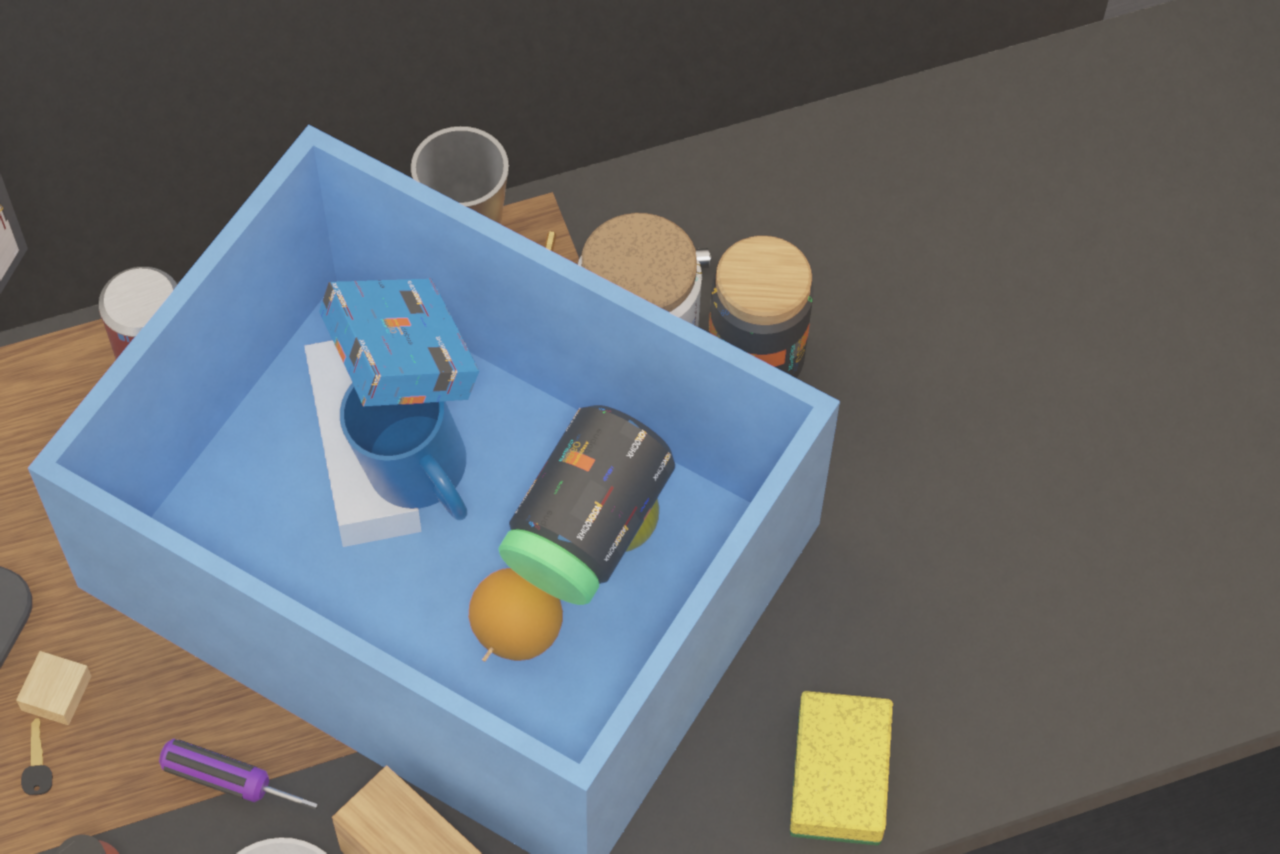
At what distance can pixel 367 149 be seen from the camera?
2.246 metres

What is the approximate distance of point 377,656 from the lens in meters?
1.494

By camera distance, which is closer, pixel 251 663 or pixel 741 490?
pixel 251 663

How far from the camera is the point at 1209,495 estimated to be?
1.745m

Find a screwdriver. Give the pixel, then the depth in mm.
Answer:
(220,772), 1614 mm

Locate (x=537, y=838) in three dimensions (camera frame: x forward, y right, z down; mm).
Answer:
(1581, -64, 256)

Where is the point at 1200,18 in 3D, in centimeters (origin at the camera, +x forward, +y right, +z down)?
(194.3, 42.8, -31.2)

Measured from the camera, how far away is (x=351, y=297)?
1.616m

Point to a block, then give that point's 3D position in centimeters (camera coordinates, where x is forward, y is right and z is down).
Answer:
[54, 688], at (164.6, -37.9, 16.9)

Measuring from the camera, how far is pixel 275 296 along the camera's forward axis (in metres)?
1.732

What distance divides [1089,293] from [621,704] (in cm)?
54.2

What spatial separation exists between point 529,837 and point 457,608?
0.179 meters

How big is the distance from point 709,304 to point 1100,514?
313 mm

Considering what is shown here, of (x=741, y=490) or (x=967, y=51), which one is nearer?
(x=741, y=490)

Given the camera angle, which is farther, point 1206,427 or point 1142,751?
point 1206,427

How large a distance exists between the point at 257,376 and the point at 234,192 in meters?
0.502

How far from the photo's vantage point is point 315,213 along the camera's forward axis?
1.725 m

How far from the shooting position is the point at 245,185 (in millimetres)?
2230

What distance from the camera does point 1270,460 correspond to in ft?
5.771
